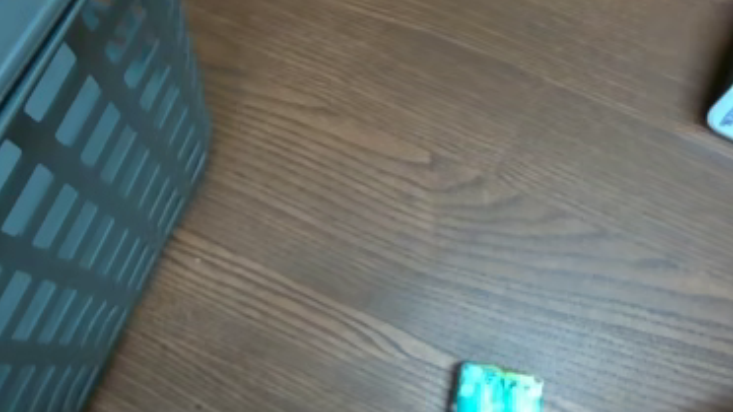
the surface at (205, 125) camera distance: 38.4 cm.
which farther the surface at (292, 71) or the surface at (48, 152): The surface at (292, 71).
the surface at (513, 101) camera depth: 46.7 cm.
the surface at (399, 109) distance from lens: 46.5 cm.
